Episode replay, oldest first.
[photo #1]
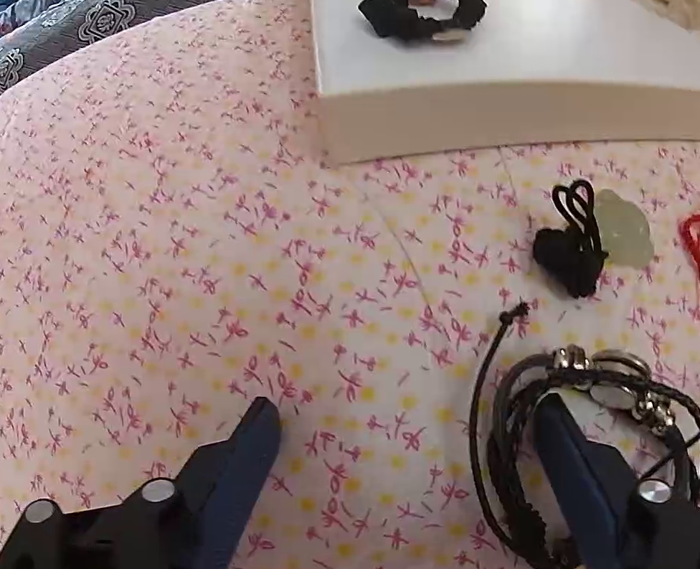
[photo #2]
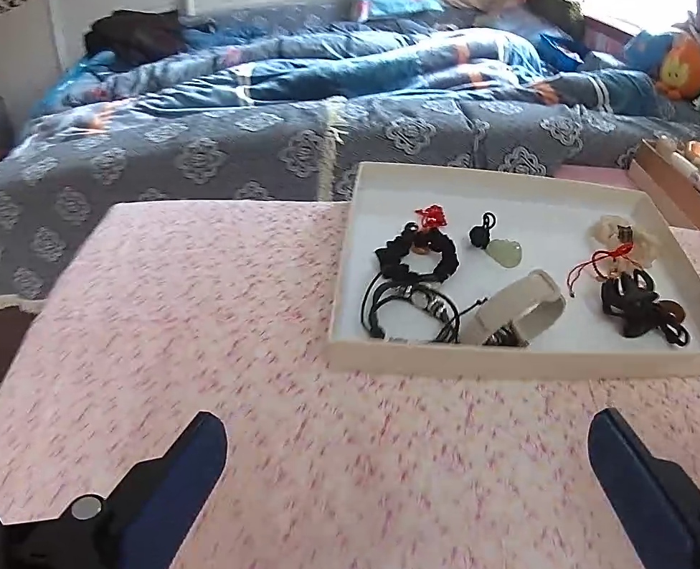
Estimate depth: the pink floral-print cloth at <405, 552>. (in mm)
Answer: Approx. 211 millimeters.
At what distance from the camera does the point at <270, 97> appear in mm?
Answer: Approx. 1202 millimeters.
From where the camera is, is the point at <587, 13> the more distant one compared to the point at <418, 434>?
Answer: Yes.
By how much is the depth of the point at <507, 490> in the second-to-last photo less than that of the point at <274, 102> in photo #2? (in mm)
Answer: 1084 millimeters.
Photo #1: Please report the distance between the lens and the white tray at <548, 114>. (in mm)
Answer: Approx. 148 millimeters.
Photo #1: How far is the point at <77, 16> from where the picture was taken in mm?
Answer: Approx. 424 millimeters.
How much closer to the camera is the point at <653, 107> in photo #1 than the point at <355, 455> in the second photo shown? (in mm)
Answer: 116 millimeters.
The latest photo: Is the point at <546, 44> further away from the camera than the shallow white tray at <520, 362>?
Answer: Yes.
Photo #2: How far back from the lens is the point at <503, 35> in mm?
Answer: Approx. 1216 millimeters.
